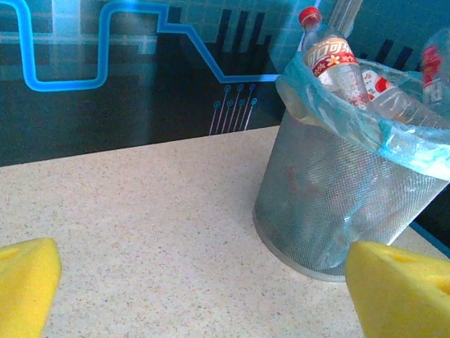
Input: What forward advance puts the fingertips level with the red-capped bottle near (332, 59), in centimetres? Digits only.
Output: 35.3
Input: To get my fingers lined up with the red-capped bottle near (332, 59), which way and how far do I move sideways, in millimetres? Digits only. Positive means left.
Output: -169
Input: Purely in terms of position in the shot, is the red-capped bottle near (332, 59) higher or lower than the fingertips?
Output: higher
